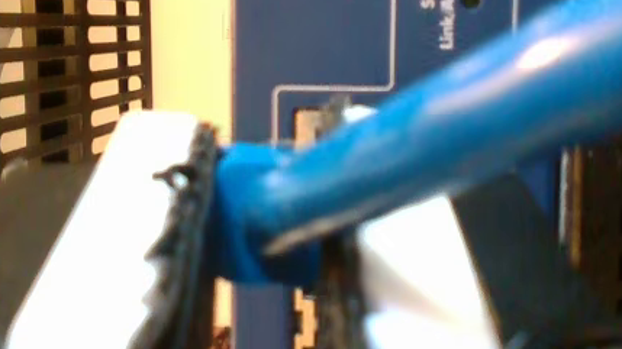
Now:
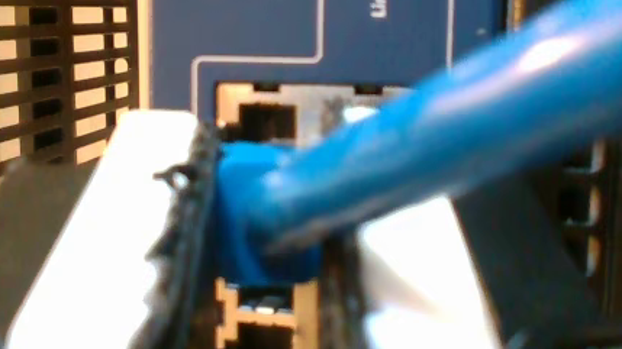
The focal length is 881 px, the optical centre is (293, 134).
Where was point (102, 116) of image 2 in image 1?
hidden
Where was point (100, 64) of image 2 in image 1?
[114, 82]
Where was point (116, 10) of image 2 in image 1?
[130, 29]
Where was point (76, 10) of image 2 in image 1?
[92, 30]
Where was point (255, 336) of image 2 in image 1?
hidden
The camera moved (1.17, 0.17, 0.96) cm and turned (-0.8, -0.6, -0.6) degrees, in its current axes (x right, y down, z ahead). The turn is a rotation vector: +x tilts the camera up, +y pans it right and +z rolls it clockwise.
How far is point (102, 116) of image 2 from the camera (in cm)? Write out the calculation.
Same point in image 1: hidden, so can't triangulate
Depth ≈ 49.1 cm
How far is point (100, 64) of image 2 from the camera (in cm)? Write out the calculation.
Same point in image 1: (114, 82)
Lens distortion: small
Corrected for the turn = (114, 82) rotated by (0.8, 0.6, 0.6) degrees = (124, 68)
Shift in x = 124 − 100 = 24 px
Pixels from centre = 124 − 293 = -169 px
Depth = (focal length × move right − pixels from centre × move ahead) ÷ shift = (881 × 1.17 − (-169) × 0.96) ÷ 24 = (1030.77 − (-162.24)) ÷ 24 = 1193.01 ÷ 24 = 49.7 cm
